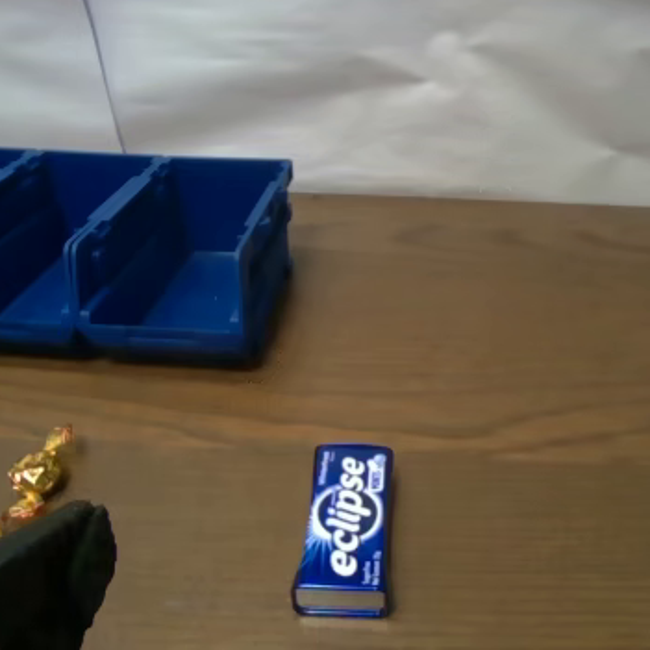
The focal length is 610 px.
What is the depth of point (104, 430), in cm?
33.3
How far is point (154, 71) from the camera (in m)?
0.540
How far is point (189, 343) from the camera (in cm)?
35.5
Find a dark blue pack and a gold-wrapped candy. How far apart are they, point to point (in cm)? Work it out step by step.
Dark blue pack: at (341, 578), depth ≈ 24.3 cm
Gold-wrapped candy: at (37, 473), depth ≈ 28.9 cm
Offset in the image plane ≈ 15.3 cm
Depth offset = 28.9 − 24.3 = 4.6 cm
Distance = √(offset in the image plane² + depth offset²) = √(15.3² + 4.6²) = 16.0 cm
